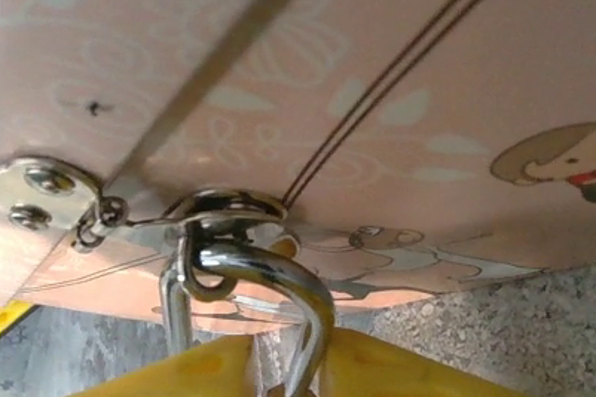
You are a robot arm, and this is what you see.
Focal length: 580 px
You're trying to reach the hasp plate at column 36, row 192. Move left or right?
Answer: left
